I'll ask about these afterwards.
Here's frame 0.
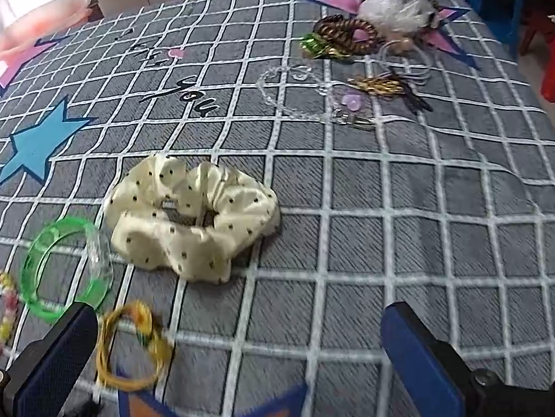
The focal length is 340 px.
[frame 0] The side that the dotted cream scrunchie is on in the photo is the left.
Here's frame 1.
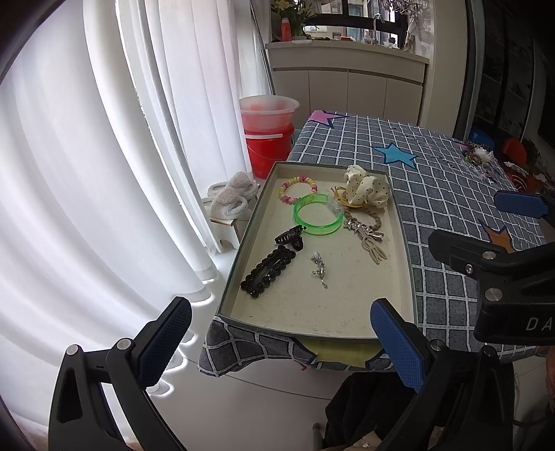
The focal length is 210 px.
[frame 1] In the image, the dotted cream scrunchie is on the right.
